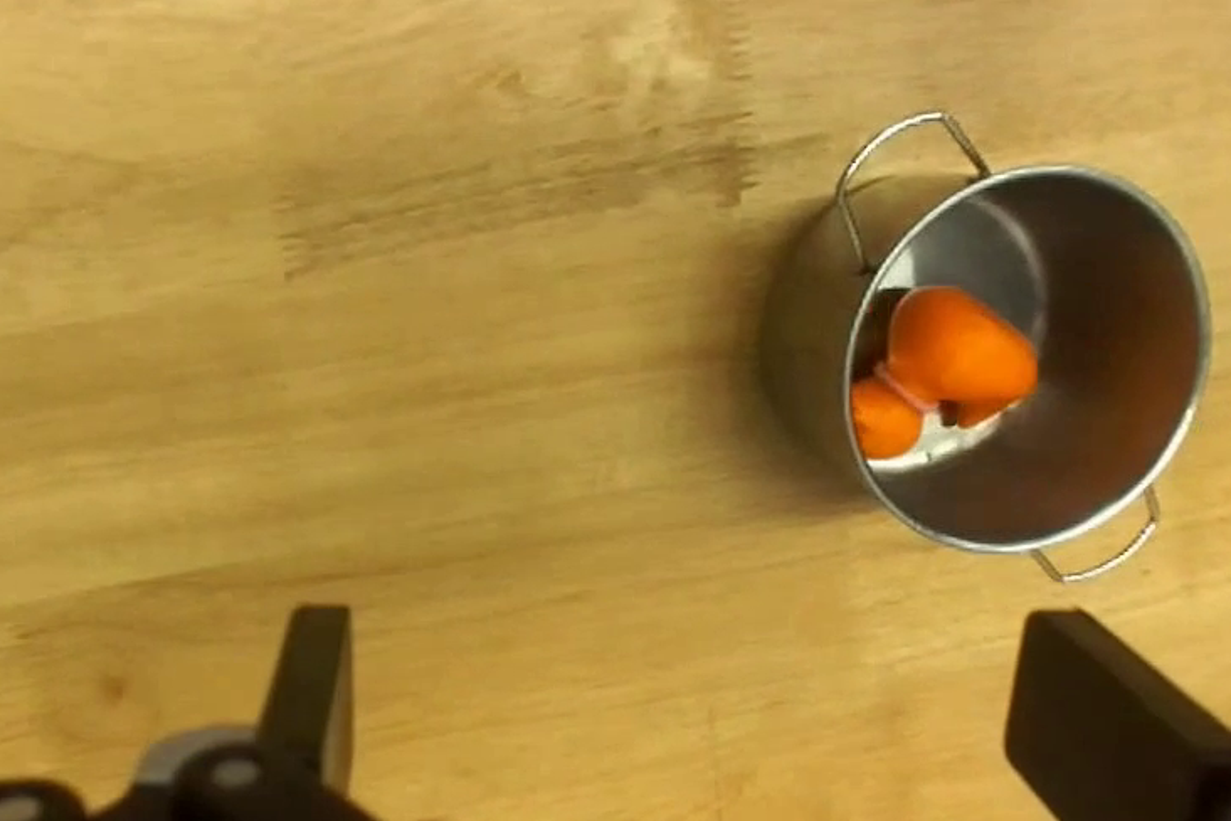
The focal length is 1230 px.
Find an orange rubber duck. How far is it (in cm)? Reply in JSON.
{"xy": [957, 360], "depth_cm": 33.5}
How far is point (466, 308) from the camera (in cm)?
35.3
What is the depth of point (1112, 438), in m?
0.327
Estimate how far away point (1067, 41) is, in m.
0.350
